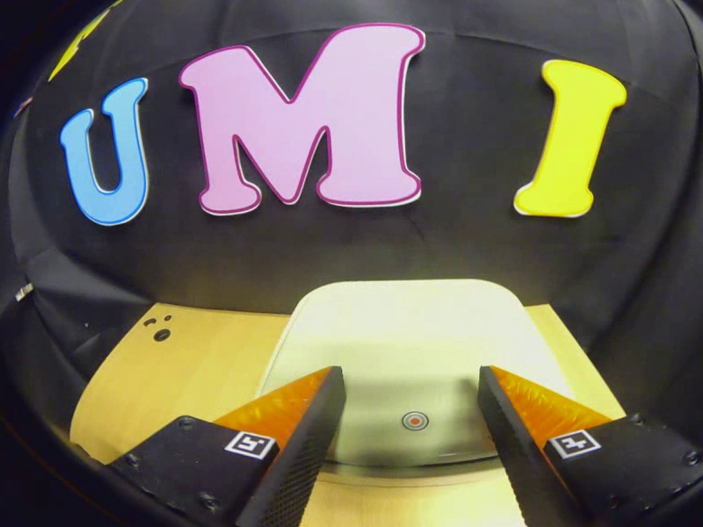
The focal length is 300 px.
[INFO] closer: pixel [646, 272] or the bin lid at [411, 349]: the bin lid at [411, 349]
[INFO] pixel [357, 131] distance from lens: 0.337m
[INFO] greater camera distance (pixel [542, 283], pixel [555, 164]): pixel [542, 283]
[INFO] true distance the bin lid at [411, 349] to pixel [287, 50]: 0.403m
[INFO] more remote of pixel [287, 50] and pixel [406, 403]: pixel [287, 50]
